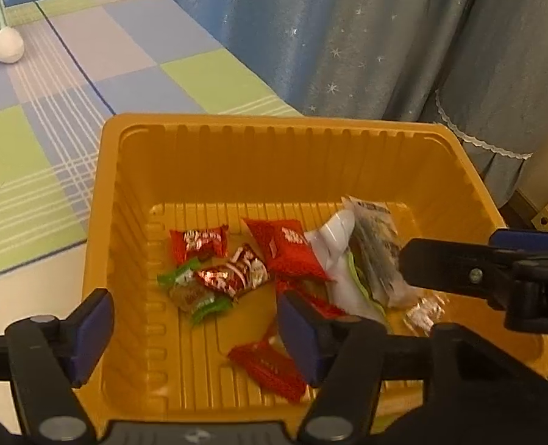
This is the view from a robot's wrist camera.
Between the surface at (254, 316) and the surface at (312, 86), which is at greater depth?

the surface at (312, 86)

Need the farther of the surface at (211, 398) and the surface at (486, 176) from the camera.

the surface at (486, 176)

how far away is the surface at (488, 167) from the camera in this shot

~123.9 centimeters

